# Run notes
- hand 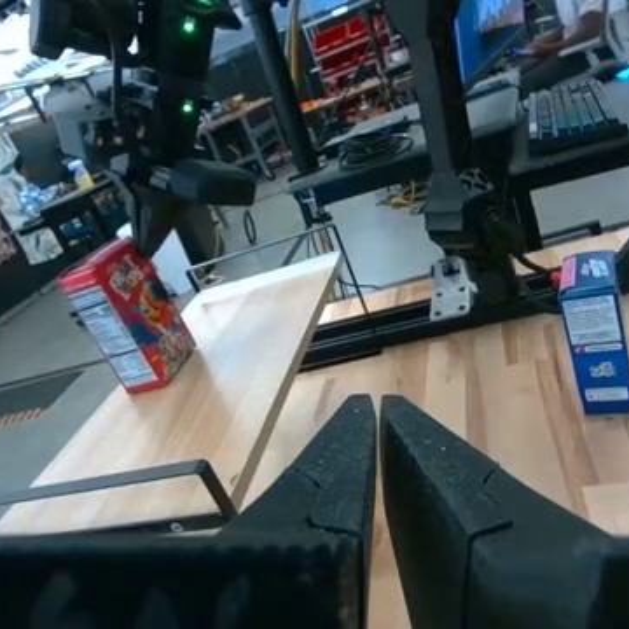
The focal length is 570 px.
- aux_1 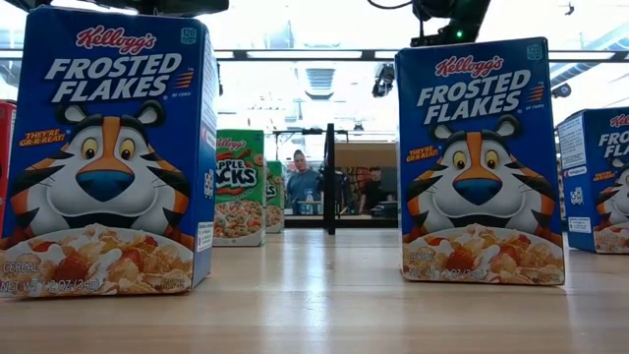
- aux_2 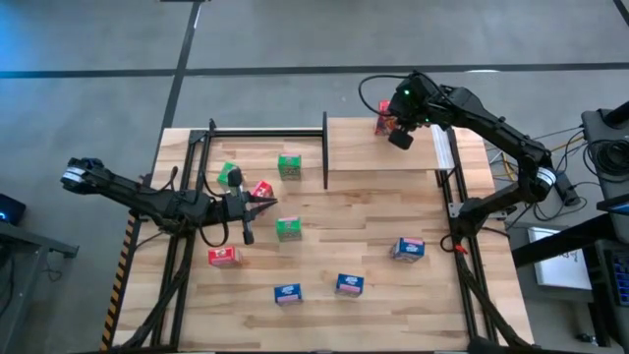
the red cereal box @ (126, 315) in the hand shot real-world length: 13 centimetres
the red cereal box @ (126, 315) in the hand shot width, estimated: 8 centimetres
